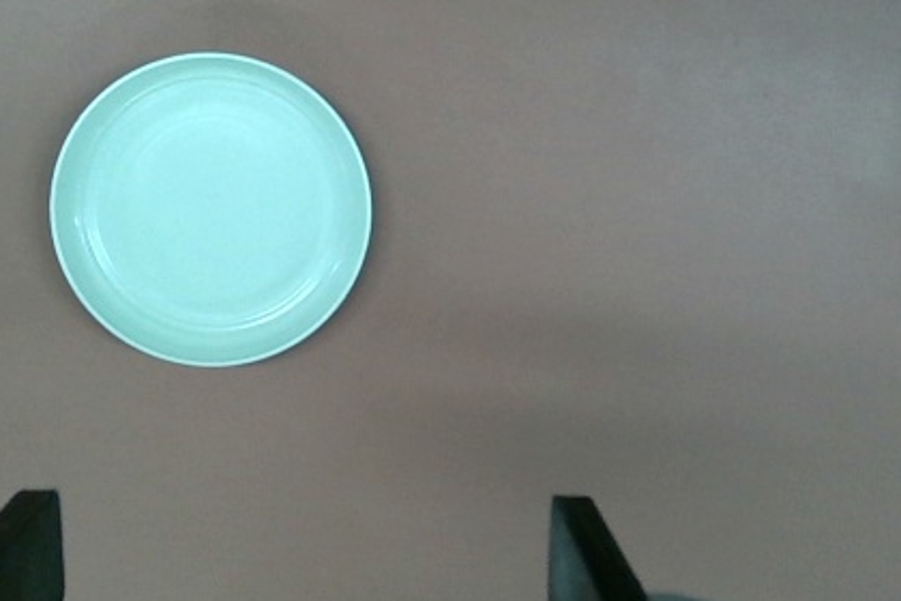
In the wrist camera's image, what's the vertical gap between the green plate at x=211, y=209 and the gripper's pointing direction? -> The up/down offset of the green plate at x=211, y=209 from the tool axis, in the gripper's own frame, is 1.7 centimeters up.
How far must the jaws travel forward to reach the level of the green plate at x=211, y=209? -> The approach depth from the fingertips to the green plate at x=211, y=209 is about 38.2 centimeters.
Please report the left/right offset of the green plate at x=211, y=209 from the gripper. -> The side offset from the fingertips to the green plate at x=211, y=209 works out to 8.7 centimeters left.
